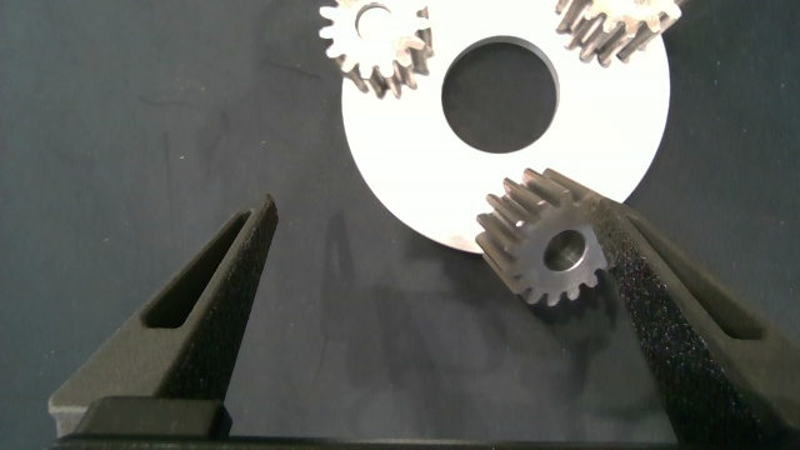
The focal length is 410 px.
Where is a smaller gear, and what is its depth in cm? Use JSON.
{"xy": [538, 241], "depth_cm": 13.4}
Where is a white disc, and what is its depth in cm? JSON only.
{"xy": [431, 176], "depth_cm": 18.0}
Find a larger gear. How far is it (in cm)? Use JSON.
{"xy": [613, 26], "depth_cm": 15.0}
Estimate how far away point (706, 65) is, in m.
0.171
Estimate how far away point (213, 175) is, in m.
0.197
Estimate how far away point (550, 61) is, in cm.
17.3
